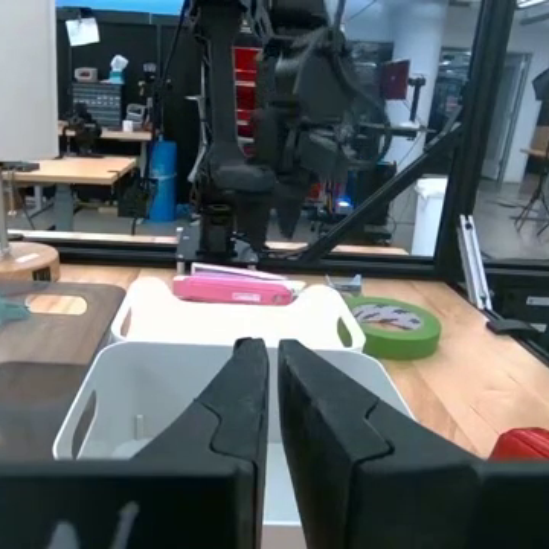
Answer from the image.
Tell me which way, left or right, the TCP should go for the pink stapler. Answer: Left.
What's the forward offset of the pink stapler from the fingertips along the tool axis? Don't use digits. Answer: Fourteen inches.
